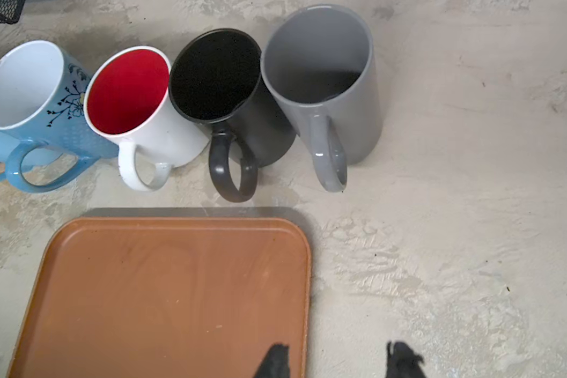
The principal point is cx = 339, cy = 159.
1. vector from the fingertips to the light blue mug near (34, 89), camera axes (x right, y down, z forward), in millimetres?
[-289, -115, 252]
